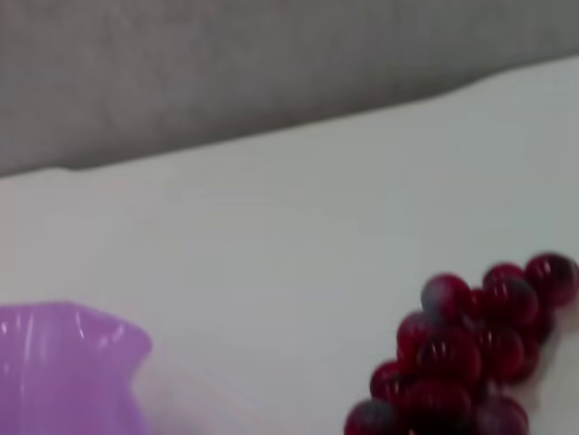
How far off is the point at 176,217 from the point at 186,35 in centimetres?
17.7

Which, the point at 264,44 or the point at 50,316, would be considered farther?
the point at 264,44

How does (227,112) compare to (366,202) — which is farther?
(227,112)

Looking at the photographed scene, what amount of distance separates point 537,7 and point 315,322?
0.319 m

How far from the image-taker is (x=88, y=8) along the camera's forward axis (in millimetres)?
626

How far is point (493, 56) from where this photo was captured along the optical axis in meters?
0.581

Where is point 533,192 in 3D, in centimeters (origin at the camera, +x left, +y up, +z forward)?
(-12.4, 1.2, 40.5)

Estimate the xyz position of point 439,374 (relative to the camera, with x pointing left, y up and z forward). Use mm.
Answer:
(-48, -51, 250)

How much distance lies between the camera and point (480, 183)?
432mm

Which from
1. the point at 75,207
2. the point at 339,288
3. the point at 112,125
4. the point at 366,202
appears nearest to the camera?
the point at 339,288

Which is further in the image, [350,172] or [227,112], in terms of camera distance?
[227,112]

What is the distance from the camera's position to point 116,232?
529mm

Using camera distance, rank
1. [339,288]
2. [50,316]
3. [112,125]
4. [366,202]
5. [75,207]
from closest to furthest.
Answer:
1. [50,316]
2. [339,288]
3. [366,202]
4. [75,207]
5. [112,125]

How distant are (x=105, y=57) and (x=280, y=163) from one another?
0.634 ft

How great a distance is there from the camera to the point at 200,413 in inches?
12.52

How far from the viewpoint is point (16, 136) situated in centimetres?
70.9

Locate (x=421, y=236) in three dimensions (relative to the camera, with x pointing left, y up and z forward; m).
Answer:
(-0.067, -0.010, 0.398)

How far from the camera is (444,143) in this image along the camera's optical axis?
49.9cm

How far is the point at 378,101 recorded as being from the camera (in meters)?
0.624

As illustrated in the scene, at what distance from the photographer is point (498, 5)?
56.0cm

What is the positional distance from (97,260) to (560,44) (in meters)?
0.354

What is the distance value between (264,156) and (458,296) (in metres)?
0.312

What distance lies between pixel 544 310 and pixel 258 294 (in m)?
0.150
